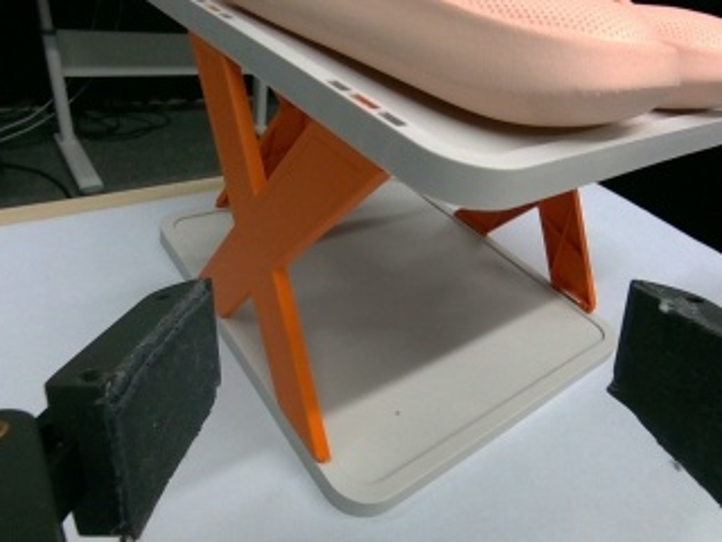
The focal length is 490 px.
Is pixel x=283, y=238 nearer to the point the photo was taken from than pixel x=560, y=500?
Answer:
Yes.
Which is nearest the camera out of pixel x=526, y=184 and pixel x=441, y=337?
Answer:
Pixel x=526, y=184.
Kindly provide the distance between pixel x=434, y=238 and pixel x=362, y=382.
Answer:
17.3 centimeters.
